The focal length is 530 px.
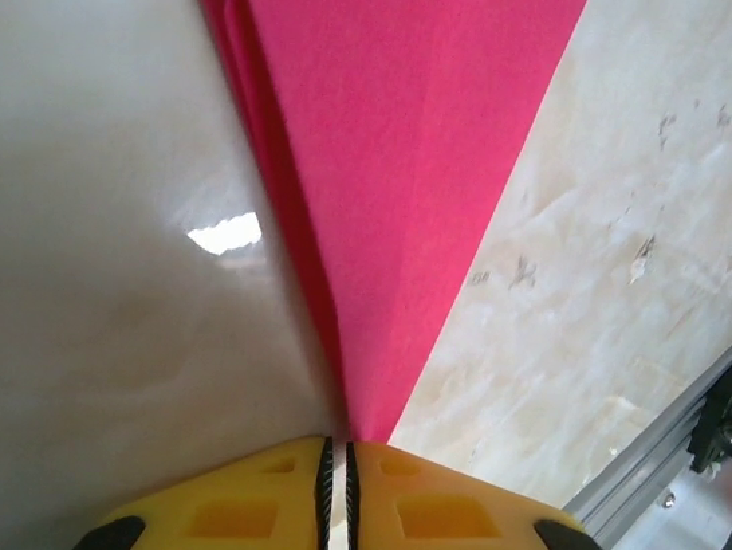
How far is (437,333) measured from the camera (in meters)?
0.101

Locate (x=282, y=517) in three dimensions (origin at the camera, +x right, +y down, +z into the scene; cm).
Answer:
(-1.0, 3.0, 6.4)

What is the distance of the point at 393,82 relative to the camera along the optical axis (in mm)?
70

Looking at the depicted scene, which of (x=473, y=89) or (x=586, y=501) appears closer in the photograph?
(x=473, y=89)

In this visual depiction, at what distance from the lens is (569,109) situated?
0.103 meters

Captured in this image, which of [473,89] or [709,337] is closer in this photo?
[473,89]

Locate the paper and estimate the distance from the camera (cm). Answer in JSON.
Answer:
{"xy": [410, 148], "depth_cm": 7.7}

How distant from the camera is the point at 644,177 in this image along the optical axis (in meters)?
0.137

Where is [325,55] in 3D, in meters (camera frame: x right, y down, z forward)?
(-0.005, -0.026, 0.062)

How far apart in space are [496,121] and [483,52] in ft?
0.040

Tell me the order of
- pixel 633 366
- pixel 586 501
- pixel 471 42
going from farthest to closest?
pixel 586 501, pixel 633 366, pixel 471 42

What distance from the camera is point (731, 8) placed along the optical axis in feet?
0.431

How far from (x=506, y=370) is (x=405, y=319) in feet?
0.157

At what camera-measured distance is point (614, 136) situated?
0.118 metres

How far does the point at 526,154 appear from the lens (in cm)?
9.9

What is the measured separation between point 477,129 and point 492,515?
0.185 ft

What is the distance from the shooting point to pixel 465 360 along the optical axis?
114 millimetres

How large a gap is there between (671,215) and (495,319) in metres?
0.081
